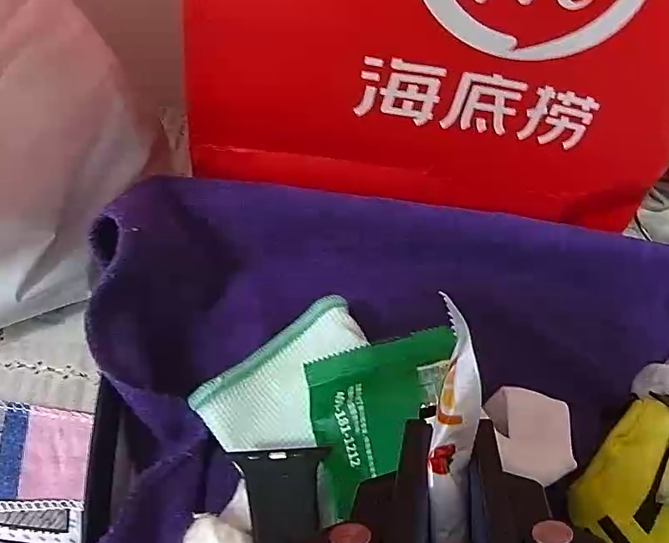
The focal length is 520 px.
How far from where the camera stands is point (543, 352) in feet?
0.716

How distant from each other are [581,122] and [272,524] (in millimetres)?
188

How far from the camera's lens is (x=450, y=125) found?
193 millimetres

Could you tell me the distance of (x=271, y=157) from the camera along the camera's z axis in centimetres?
21.0

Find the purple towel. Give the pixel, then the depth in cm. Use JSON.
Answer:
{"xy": [538, 276], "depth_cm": 23.4}

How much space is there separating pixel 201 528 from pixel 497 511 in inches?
3.90

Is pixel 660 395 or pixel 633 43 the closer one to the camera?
pixel 633 43

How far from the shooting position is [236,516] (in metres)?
0.146

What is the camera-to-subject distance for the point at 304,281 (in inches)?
8.75

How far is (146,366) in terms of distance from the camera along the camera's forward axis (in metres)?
0.165

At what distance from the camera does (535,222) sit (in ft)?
0.742

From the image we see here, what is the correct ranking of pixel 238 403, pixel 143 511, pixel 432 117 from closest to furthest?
pixel 143 511 → pixel 238 403 → pixel 432 117

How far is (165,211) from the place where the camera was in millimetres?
188

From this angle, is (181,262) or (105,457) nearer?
(105,457)

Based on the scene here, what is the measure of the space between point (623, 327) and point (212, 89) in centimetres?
22.0

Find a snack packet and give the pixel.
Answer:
[455, 434]

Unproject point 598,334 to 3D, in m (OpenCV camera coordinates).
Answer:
(0.128, 0.030, 0.226)

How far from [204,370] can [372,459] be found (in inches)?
3.12

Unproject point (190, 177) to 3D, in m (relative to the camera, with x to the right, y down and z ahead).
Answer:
(-0.068, -0.043, 0.231)
